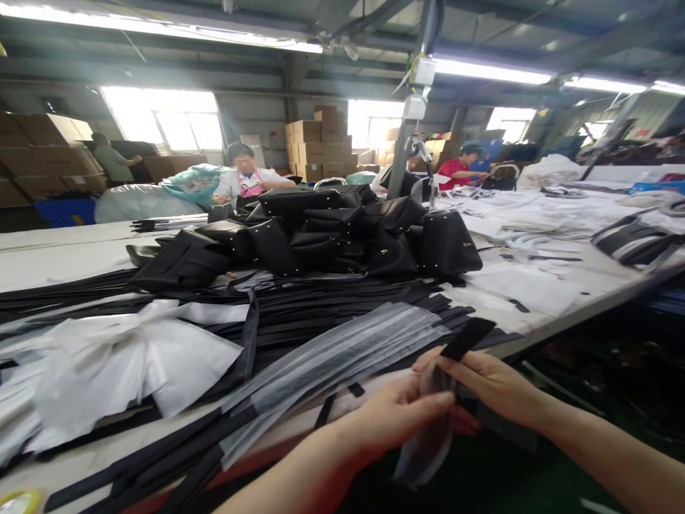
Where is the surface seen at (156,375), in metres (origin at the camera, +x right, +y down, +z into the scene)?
(-0.348, 0.294, 0.383)

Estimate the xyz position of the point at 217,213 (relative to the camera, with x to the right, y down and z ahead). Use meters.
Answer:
(-0.563, -0.259, 0.948)

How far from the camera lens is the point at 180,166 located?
3686 millimetres

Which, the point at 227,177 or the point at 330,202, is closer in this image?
the point at 330,202

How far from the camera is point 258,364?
429mm

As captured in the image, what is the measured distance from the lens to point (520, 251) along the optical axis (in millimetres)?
1024

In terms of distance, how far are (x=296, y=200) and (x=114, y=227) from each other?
133.6 centimetres

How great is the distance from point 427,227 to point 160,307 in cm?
85.8

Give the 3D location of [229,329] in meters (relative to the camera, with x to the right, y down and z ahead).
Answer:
(-0.261, 0.220, 0.487)

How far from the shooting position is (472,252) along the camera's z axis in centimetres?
77.7

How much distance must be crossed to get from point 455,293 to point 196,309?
0.739m

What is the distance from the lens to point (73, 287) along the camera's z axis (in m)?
0.709

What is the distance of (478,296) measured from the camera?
732mm

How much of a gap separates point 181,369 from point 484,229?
4.379ft

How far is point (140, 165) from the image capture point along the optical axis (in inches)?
121.33

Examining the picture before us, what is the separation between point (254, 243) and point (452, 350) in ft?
2.217

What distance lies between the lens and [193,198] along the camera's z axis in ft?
7.751

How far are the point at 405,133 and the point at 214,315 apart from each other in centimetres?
115.4

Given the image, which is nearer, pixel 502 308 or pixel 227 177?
pixel 502 308

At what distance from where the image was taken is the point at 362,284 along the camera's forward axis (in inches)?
29.08
